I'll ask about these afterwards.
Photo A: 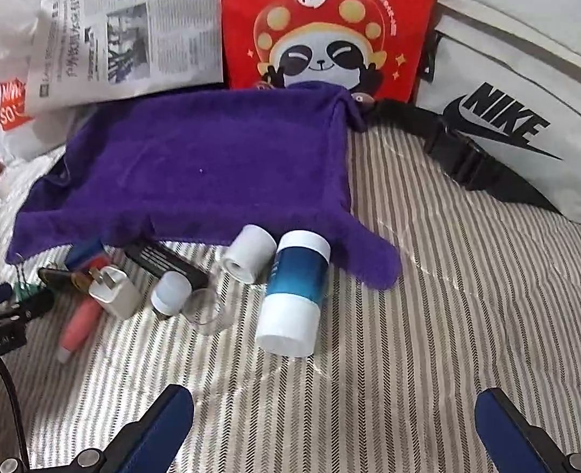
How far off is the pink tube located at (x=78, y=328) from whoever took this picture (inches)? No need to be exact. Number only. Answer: 8
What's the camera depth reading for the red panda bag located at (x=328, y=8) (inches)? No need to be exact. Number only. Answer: 12
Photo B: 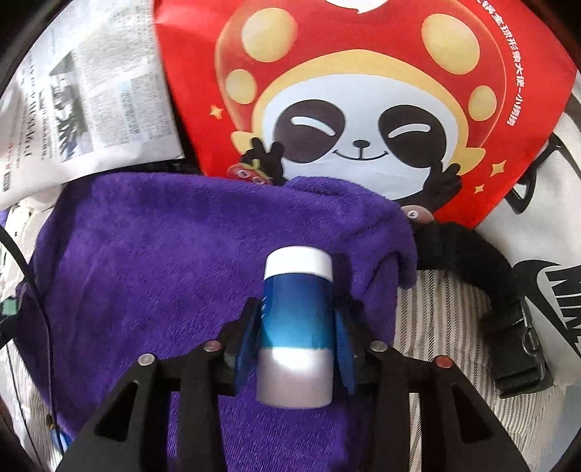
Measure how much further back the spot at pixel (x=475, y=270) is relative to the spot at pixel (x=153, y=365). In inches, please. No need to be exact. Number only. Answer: 3
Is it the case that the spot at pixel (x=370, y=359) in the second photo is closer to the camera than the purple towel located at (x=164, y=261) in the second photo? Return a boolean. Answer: True
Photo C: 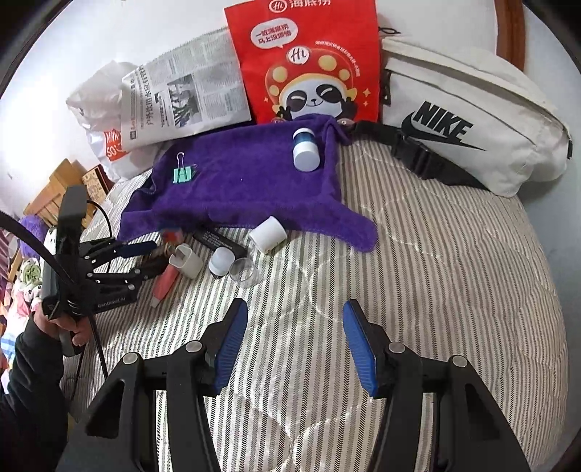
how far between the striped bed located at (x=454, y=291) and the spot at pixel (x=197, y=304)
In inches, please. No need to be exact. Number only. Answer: 10
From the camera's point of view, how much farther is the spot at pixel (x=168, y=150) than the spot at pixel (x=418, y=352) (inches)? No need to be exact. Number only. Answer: 9
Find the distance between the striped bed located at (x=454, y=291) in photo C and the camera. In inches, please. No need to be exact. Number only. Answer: 7
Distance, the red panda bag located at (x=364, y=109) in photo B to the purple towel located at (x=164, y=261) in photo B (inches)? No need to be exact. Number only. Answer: 6
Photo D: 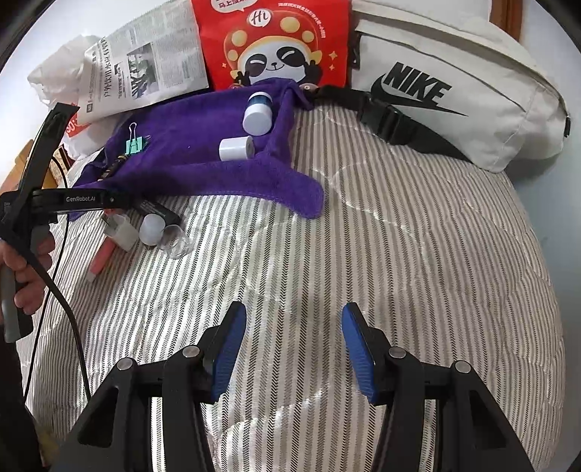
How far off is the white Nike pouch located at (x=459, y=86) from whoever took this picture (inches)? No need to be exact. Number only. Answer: 7
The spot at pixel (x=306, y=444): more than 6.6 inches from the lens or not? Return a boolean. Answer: False
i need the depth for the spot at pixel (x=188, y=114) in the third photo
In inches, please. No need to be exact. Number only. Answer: 13
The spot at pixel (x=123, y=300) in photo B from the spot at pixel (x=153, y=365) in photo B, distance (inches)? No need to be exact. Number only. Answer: 4
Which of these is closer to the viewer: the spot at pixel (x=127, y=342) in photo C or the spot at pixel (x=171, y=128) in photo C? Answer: spot at pixel (x=127, y=342) in photo C
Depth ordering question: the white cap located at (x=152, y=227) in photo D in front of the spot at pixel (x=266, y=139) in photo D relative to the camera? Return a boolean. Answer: True
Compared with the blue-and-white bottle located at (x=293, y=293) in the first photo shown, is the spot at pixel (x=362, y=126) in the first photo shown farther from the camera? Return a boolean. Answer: True
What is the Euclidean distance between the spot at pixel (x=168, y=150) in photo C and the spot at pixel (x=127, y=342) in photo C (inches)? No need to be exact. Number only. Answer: 15
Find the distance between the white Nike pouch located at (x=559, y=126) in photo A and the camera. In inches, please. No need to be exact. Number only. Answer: 9
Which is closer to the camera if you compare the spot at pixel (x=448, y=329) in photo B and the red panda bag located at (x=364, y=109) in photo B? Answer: red panda bag located at (x=364, y=109) in photo B
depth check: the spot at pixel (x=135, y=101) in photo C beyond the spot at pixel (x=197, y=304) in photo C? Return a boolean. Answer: True
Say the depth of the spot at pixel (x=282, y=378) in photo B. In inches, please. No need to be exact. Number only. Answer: 3
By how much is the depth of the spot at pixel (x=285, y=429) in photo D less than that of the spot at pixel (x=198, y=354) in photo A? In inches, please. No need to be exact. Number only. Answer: 4
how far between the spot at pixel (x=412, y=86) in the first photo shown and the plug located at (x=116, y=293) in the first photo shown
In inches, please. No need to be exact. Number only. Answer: 15
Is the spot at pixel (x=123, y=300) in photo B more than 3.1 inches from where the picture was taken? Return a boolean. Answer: True
